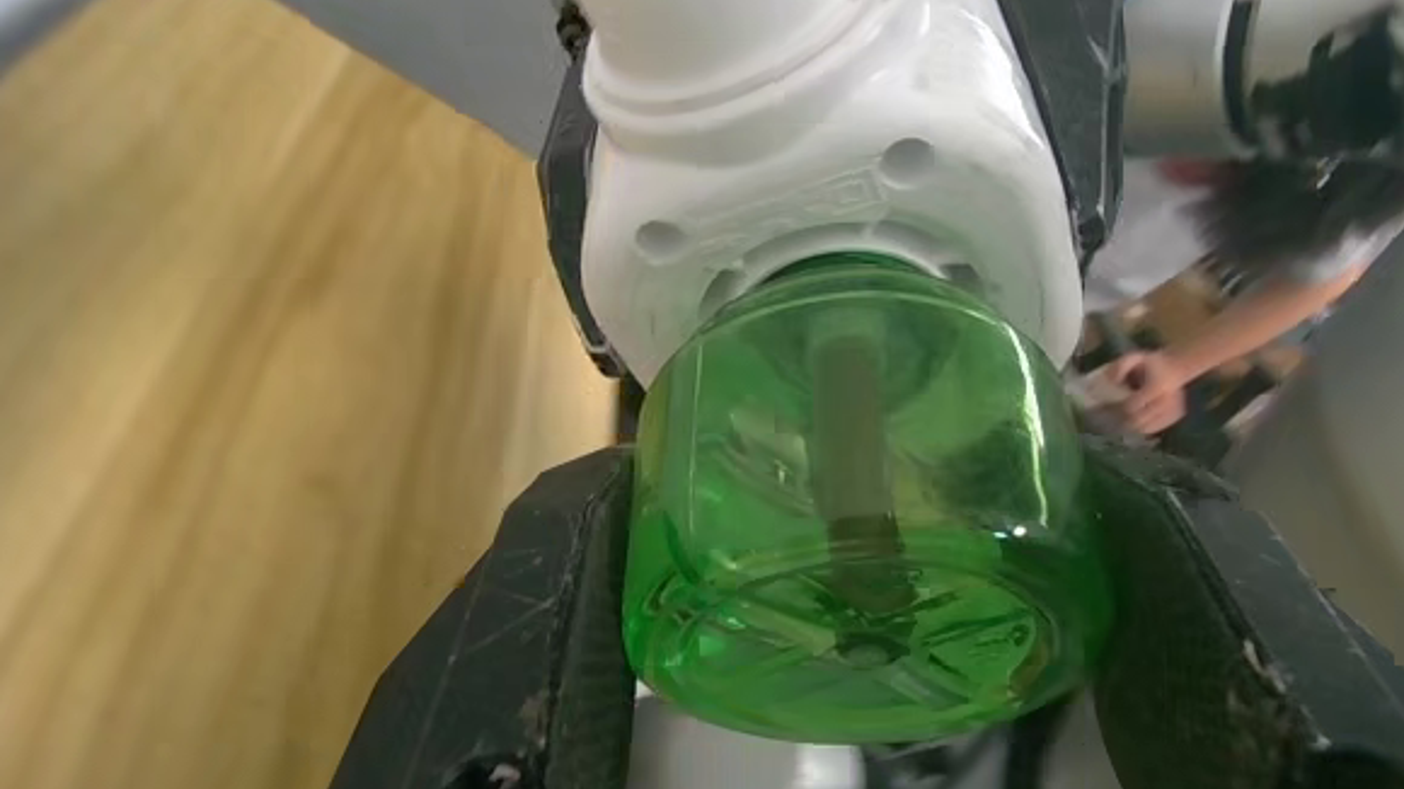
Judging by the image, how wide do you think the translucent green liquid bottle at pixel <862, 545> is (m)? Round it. About 0.04 meters.
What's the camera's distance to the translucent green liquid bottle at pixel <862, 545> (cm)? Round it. Roughly 7 centimeters from the viewpoint.
